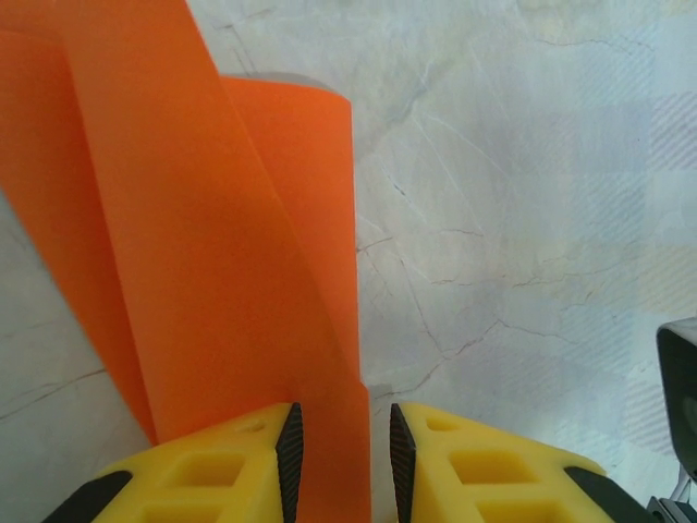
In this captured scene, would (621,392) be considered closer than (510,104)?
No

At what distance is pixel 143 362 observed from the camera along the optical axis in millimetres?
79

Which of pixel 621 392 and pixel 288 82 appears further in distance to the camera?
pixel 621 392

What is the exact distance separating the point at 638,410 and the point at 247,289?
356mm

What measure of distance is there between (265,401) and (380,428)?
0.152 ft

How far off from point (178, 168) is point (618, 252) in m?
0.264

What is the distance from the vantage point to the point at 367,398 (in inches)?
4.51

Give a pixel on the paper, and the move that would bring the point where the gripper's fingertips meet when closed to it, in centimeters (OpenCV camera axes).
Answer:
(218,272), offset (-2.6, -3.3, -0.7)

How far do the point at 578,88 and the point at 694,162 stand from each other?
261 mm

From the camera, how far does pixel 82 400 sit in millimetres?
73

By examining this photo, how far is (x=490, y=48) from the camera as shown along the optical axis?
0.145 meters

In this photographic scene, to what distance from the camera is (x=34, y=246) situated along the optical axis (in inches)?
2.63

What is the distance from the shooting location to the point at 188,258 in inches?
3.21

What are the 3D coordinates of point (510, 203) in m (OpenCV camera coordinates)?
(0.064, -0.023, 0.164)

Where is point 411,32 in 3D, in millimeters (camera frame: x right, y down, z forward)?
(19, -65, 119)

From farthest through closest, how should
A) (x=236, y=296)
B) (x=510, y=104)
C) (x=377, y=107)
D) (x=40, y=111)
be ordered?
(x=510, y=104)
(x=377, y=107)
(x=236, y=296)
(x=40, y=111)

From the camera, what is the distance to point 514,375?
18.0 cm

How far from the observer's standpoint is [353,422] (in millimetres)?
111
